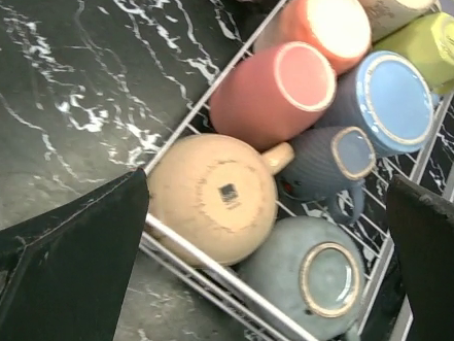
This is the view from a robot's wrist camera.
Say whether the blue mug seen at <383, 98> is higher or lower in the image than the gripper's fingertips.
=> higher
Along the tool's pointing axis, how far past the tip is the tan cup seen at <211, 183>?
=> roughly 2.5 inches
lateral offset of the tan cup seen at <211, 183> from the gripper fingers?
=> left by 1.5 inches
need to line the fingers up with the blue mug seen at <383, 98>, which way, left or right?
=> right
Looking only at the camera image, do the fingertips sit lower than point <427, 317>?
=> no
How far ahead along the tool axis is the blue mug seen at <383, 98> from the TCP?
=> roughly 7.2 inches
